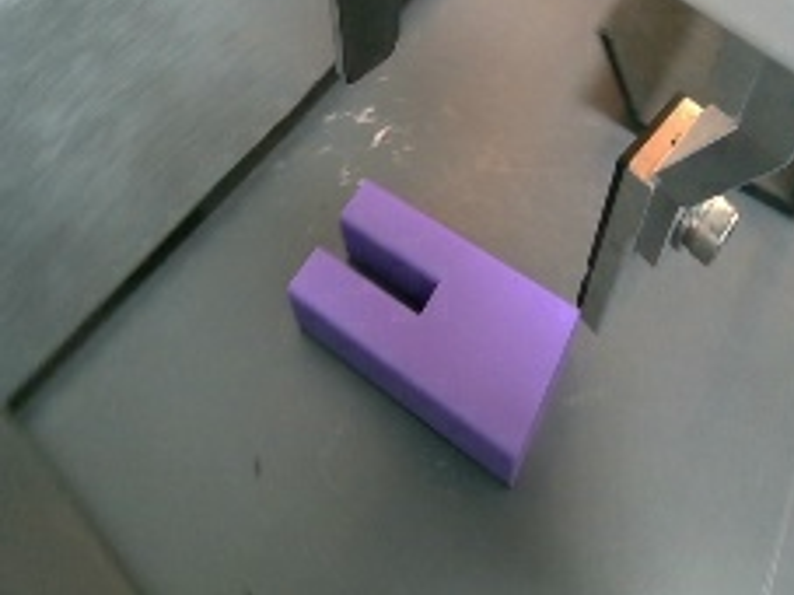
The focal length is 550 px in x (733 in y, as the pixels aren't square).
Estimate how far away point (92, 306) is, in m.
0.226
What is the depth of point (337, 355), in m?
0.221
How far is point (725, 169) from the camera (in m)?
0.093
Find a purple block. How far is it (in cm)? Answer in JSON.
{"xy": [470, 344], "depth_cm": 19.8}
